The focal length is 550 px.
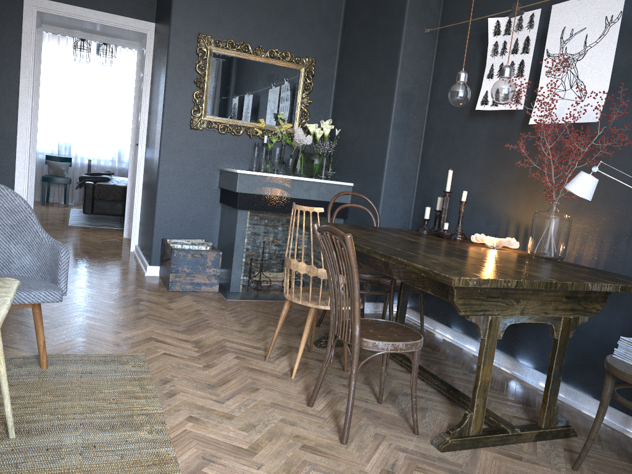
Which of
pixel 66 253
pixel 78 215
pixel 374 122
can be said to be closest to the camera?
pixel 66 253

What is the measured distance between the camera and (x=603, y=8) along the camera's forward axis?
268 cm

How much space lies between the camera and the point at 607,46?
8.70 ft

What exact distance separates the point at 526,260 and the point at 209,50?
10.3ft

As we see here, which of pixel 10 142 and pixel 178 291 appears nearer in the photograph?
pixel 178 291

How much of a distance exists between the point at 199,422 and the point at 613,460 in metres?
1.68

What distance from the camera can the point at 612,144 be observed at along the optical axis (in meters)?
2.70

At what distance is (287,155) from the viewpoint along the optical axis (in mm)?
4946

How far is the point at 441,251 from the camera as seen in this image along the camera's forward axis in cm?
252

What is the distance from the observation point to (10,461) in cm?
172

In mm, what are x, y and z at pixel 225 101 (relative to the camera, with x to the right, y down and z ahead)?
(-765, -1220, 4629)

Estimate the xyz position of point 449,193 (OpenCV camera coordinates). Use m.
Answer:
(0.81, -0.32, 3.34)

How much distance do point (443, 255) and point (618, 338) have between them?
3.31 feet

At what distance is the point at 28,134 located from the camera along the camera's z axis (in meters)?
5.09

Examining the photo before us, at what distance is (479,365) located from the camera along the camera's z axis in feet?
7.10

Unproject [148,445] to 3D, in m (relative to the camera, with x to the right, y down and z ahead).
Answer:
(-0.58, 0.70, 1.91)

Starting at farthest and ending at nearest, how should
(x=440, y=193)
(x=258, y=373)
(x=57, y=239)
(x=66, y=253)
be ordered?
(x=57, y=239), (x=440, y=193), (x=258, y=373), (x=66, y=253)

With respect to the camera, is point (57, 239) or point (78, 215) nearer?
point (57, 239)

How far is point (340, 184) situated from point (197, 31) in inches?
67.1

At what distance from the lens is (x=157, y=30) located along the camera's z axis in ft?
16.8

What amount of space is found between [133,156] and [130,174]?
8.7 inches

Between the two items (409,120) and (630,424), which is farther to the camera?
(409,120)

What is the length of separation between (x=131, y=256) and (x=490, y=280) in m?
4.25
